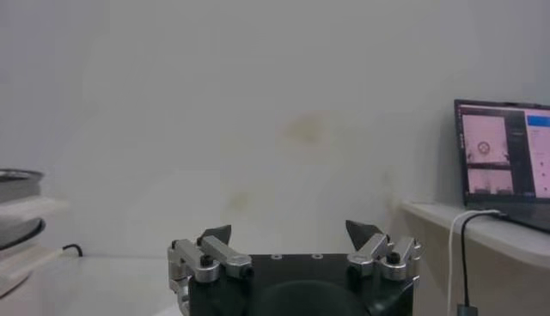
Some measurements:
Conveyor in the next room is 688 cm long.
Q: is the surface at [391, 124] behind the surface at [156, 269] depth-wise
A: Yes
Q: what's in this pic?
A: A two-fingered gripper in front of a stained pale wall, with an open laptop on a white shelf to the right and some rounded items stacked at the left edge.
Q: Is the separation between the laptop located at [501, 162] and the camera under 41 centimetres?
A: No
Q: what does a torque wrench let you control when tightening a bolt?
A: the torque applied
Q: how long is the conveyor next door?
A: The conveyor is 688 cm long.
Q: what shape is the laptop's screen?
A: roughly rectangular
